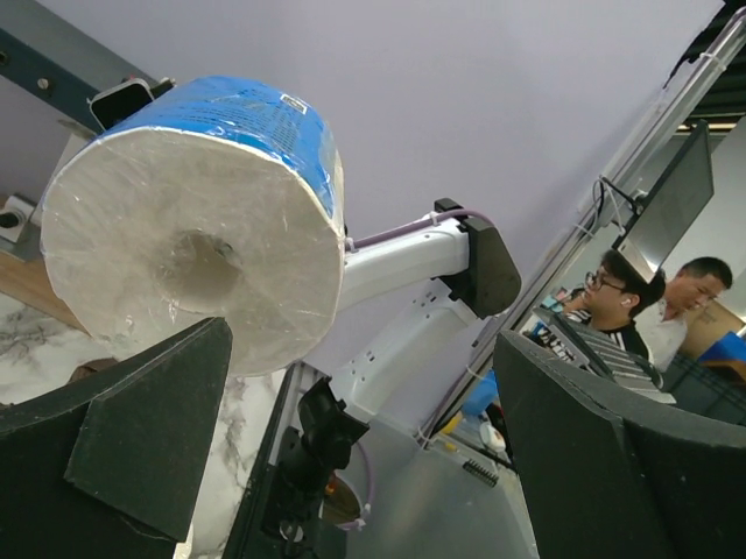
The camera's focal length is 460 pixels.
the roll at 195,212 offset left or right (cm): left 5.6
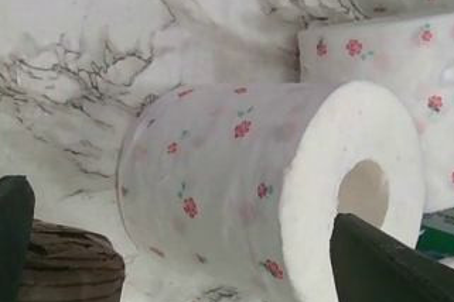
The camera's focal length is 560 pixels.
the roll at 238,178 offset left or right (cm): right 2.4
